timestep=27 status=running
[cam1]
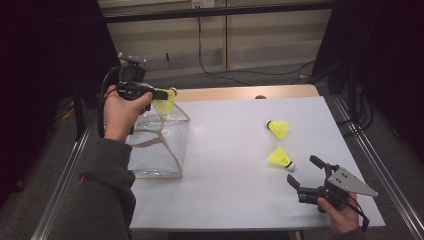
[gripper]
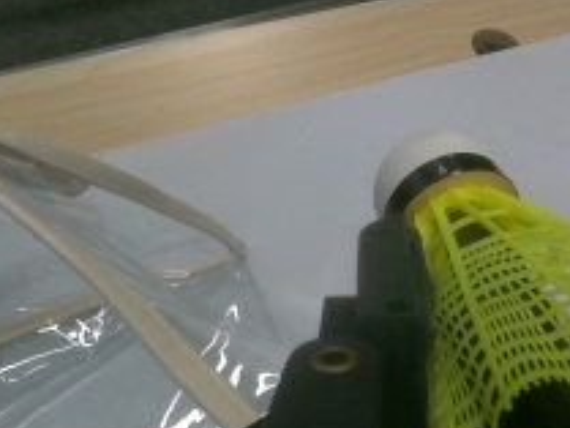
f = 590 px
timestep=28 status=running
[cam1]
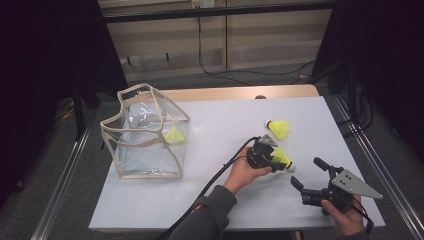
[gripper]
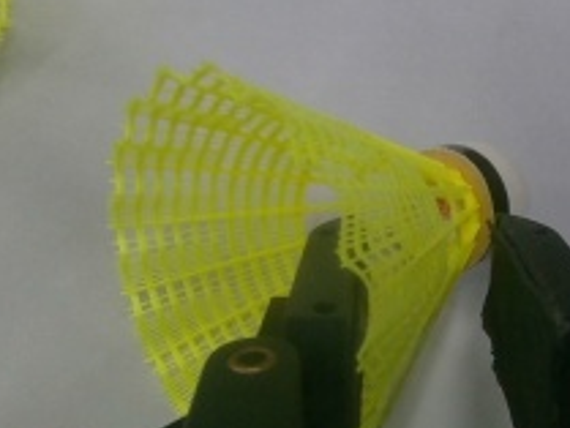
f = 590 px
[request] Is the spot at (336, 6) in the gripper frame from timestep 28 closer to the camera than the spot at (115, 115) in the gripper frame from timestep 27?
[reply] yep
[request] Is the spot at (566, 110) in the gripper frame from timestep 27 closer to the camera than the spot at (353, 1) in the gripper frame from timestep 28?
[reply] nope
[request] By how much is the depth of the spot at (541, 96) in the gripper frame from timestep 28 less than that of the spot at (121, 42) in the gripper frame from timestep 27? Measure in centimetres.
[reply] 121.4
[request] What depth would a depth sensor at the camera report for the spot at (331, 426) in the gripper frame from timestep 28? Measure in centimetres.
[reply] 6.9
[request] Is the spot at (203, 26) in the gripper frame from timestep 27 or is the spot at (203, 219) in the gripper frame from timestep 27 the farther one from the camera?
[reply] spot at (203, 26) in the gripper frame from timestep 27
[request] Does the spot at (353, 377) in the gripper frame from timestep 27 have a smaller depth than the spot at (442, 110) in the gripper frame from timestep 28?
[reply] yep
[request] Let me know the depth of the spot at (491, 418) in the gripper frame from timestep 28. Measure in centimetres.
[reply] 11.5
